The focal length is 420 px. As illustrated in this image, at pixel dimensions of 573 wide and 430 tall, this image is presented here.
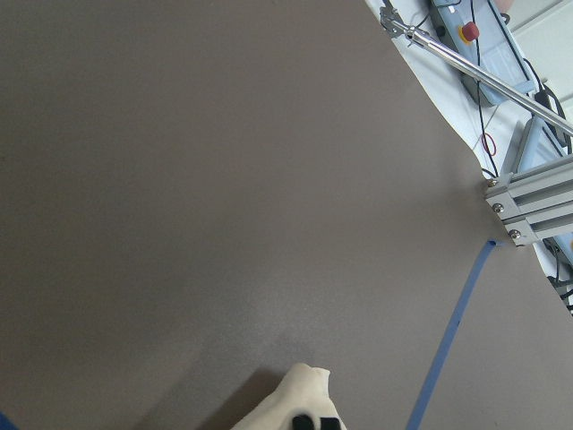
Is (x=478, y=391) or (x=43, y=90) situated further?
(x=478, y=391)

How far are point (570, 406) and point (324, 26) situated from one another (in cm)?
41.9

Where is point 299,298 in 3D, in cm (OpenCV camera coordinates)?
(0.7, 4.8, 24.6)

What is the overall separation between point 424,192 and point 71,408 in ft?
0.966

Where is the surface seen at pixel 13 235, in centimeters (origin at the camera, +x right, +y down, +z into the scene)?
(-11.2, 0.7, 17.0)

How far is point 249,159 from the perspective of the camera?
0.832 ft

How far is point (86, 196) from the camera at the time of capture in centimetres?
19.2

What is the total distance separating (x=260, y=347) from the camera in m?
0.222

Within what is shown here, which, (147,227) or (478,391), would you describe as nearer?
(147,227)

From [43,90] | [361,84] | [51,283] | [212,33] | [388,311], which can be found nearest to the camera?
[51,283]

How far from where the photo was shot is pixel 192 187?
225mm

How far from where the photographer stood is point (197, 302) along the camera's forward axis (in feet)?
0.684

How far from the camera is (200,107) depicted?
24.4 cm

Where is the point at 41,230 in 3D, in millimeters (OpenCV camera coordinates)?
(-104, 6, 177)

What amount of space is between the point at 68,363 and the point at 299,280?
0.128 m

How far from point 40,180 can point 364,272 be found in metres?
0.198

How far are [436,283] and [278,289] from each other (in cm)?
15.1

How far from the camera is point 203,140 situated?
0.782 feet

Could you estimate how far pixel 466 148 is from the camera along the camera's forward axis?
16.24 inches

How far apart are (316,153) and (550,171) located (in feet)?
0.720

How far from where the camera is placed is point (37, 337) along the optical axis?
0.165 metres

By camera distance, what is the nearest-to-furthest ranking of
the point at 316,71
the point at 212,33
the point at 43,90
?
the point at 43,90, the point at 212,33, the point at 316,71

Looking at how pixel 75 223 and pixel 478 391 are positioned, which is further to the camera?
pixel 478 391
